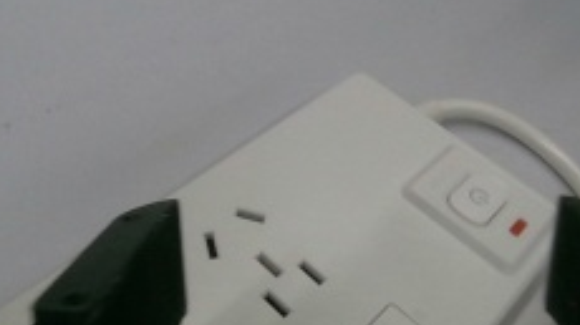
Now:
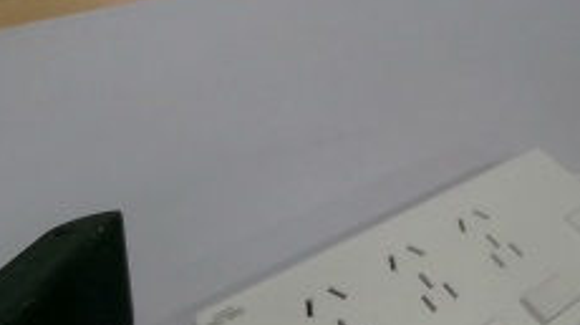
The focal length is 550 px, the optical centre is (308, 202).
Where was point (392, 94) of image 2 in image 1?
[148, 23]
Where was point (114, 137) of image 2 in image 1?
out of view
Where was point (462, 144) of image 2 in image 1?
[258, 84]
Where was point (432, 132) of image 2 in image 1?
[210, 72]
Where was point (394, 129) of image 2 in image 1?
[146, 80]
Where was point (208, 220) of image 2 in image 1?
out of view
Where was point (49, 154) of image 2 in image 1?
out of view
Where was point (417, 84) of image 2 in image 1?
[191, 0]
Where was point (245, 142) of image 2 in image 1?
out of view
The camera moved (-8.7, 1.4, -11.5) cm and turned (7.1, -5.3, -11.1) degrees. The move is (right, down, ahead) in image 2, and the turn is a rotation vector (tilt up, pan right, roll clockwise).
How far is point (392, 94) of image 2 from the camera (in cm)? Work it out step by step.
Match in image 1: (148, 23)
Lens distortion: small
Without the rotation = (148, 23) rotated by (-7.1, 5.3, 11.1) degrees = (235, 77)
Disparity in x = 235 - 392 = -157 px
Pixels from centre = 235 - 308 = -73 px
Depth = (focal length * move right - pixels from centre * move ahead) / disparity = (550 * (-8.7) - (-73) * (-11.5)) / (-157) = (-4785 - 839.5) / (-157) = -5624.5 / (-157) = 35.8 cm
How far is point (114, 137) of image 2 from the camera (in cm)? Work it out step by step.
Match in image 1: out of view, so can't triangulate
Depth ≈ 29.4 cm
